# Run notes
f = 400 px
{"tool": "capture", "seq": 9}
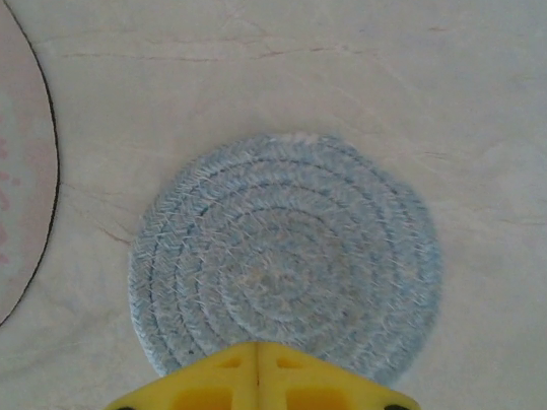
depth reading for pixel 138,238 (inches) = 5.4
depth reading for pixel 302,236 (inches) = 5.6
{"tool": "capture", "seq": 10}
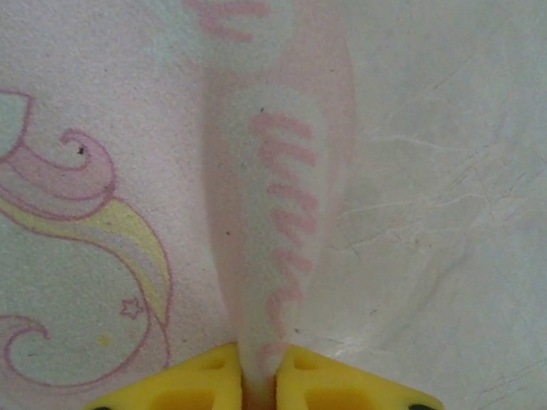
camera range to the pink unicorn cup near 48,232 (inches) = 3.3
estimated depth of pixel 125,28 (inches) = 3.2
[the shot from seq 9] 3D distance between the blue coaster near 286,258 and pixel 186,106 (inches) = 2.5
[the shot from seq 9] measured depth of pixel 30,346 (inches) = 5.3
